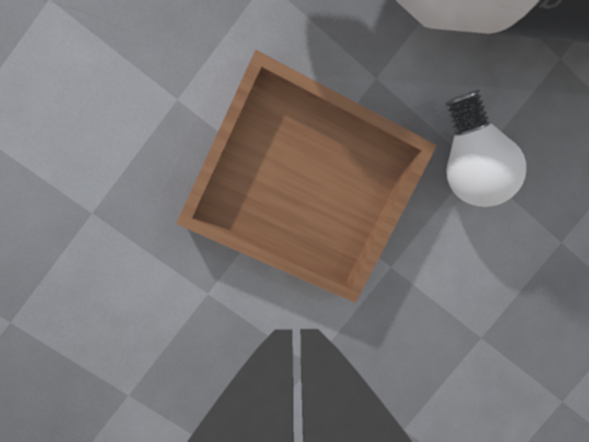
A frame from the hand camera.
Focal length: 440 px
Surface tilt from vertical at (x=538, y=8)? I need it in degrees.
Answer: 21°
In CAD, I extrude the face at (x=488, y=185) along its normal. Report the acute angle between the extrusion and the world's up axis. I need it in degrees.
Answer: 31°
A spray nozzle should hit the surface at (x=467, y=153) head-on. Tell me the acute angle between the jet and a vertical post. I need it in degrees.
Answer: 57°
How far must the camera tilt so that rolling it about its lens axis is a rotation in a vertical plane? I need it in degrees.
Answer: 78°
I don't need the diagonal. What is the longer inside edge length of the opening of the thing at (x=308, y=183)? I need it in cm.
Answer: 6.0 cm
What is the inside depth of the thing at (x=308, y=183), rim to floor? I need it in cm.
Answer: 0.9 cm
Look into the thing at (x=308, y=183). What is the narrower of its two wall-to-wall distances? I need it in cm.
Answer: 5.4 cm
